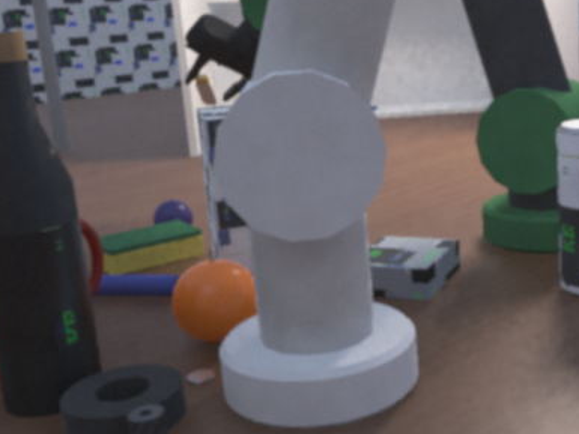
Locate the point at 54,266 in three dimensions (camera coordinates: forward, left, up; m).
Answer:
(0.502, 0.138, -0.029)

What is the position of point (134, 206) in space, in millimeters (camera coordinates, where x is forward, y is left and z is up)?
(1099, 203, 15)

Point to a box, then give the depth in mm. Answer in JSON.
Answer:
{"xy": [412, 266], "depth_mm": 633}

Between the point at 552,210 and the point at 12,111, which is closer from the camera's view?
the point at 12,111

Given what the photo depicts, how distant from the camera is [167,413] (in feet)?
1.566

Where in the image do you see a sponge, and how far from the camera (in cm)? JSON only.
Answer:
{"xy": [151, 247], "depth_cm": 80.2}

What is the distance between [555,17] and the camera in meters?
1.473

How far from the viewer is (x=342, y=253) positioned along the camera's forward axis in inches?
18.15

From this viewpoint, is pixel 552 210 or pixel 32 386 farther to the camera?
pixel 552 210

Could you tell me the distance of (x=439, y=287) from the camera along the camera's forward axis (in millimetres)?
652

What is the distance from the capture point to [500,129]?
717mm

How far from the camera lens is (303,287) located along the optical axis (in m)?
0.461

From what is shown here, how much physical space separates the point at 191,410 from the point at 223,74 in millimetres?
1473

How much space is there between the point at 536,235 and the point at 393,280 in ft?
0.528

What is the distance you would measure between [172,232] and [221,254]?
0.200m

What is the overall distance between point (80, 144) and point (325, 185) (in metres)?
1.431

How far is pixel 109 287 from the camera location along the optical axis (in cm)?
72.4

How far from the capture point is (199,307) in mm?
572

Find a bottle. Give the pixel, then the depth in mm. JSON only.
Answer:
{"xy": [27, 238], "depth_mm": 492}
